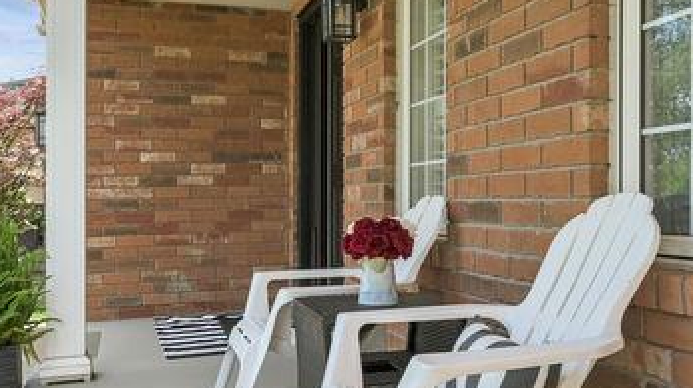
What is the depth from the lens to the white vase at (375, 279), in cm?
259.0
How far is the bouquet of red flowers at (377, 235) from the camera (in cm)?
258.0
